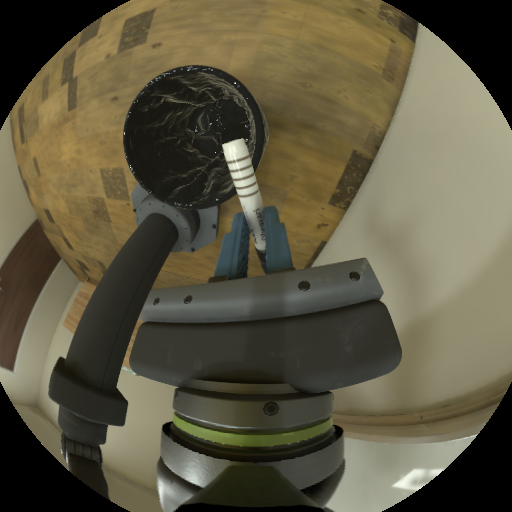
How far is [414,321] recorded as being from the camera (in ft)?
0.80

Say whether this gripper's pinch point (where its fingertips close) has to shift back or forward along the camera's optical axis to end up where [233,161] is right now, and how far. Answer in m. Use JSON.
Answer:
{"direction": "back", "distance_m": 0.045}

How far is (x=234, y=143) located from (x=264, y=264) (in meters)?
0.12

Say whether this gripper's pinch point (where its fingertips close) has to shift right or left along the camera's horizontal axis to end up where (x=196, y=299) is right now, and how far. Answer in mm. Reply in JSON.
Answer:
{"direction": "left", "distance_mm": 27}

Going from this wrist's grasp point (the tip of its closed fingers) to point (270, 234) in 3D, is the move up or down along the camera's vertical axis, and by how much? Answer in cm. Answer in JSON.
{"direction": "down", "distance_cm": 1.9}

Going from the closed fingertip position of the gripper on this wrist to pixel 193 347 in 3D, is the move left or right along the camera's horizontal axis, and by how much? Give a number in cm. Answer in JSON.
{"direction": "left", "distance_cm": 2.4}

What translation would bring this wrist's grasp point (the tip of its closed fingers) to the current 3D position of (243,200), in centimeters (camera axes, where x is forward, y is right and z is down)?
(-2.3, -1.1, -0.9)

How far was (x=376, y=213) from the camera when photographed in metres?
0.46

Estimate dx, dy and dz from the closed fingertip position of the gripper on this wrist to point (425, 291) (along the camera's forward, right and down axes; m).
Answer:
(0.085, 0.365, 0.110)

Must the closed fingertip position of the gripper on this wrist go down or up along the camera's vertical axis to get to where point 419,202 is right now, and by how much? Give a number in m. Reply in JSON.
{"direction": "up", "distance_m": 0.100}

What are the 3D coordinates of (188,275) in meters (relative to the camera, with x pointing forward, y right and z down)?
(1.120, -0.466, 0.135)

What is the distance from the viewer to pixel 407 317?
0.881ft

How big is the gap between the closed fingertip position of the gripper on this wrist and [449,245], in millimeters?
392

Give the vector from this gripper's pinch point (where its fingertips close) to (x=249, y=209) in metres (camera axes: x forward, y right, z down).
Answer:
(-0.019, -0.006, -0.003)

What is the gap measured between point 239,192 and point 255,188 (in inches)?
0.49

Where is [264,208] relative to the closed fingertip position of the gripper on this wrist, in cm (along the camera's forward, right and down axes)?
(-1.0, 0.6, -0.6)

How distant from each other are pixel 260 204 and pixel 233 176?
0.103 feet

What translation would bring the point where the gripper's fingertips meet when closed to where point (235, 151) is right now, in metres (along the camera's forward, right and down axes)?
(-0.050, -0.015, -0.037)

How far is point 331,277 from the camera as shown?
6.2cm

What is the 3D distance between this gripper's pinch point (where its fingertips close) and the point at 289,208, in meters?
0.57
